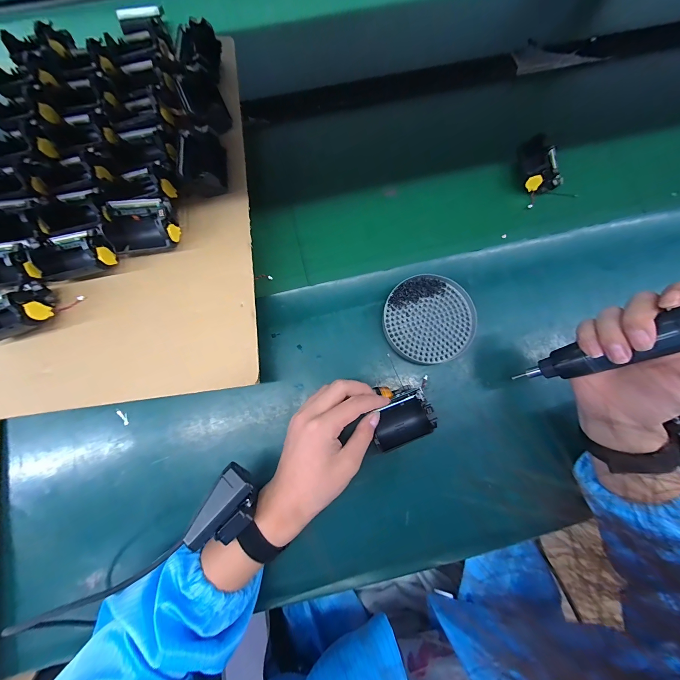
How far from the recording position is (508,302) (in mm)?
385

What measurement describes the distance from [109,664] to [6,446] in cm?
27.4

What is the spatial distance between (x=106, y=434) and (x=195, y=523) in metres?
0.191

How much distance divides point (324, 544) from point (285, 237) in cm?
39.7

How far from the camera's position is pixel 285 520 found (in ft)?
0.899

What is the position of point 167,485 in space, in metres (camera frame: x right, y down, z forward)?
(-0.210, 0.176, 0.349)

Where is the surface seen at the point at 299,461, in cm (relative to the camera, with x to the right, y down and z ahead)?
(-3.8, 11.5, 27.2)

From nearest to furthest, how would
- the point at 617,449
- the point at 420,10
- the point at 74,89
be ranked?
1. the point at 617,449
2. the point at 74,89
3. the point at 420,10

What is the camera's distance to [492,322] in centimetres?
38.1

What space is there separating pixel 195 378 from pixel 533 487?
1.329ft

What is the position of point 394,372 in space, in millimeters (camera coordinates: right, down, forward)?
(70, 42, 368)

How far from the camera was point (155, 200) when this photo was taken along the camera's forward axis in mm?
325

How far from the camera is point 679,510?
0.270 meters

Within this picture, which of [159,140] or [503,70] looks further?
[503,70]

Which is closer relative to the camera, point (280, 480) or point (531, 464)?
point (280, 480)

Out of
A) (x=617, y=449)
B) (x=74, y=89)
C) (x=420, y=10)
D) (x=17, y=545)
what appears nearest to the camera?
(x=617, y=449)

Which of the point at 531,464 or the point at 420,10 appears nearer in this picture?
the point at 531,464

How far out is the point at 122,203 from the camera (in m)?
0.325

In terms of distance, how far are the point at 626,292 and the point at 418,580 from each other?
1.589 ft

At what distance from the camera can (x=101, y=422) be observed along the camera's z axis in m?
0.350

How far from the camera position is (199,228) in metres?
0.358

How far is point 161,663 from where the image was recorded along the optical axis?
0.226 metres
